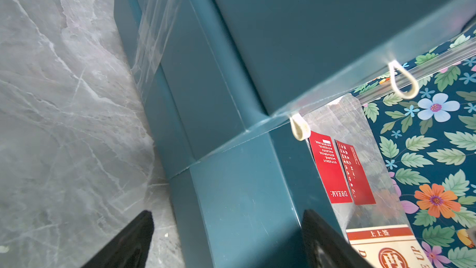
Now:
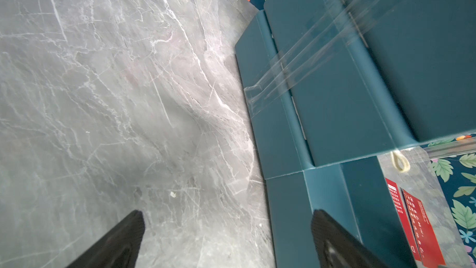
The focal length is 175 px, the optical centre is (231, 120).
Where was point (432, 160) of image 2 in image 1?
[363, 105]
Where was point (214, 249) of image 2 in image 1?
out of view
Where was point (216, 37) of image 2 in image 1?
[86, 8]
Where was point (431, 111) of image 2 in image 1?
[272, 70]
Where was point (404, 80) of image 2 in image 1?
[245, 30]
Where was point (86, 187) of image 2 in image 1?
out of view
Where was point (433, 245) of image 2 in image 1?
[363, 182]
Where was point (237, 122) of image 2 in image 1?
[125, 117]
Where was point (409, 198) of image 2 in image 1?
[342, 147]
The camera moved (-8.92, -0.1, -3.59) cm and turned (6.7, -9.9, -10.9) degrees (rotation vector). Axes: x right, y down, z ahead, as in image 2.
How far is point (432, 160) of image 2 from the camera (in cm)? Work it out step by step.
Match in image 1: (363, 105)
Lens distortion: small
With the camera's turn undone = (363, 105) rotated by (-6.7, 9.9, 10.9) degrees = (418, 158)
Shift in x = 418 - 432 = -14 px
Pixels from centre = 418 - 231 = 187 px
Depth = (focal length * move right - pixels from centre * move ahead) / shift = (175 * (-8.92) - 187 * (-3.59)) / (-14) = (-1561 - (-671.33)) / (-14) = -889.67 / (-14) = 63.5 cm
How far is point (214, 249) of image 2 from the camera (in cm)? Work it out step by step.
Match in image 1: out of view, so can't triangulate
Depth ~ 17.0 cm
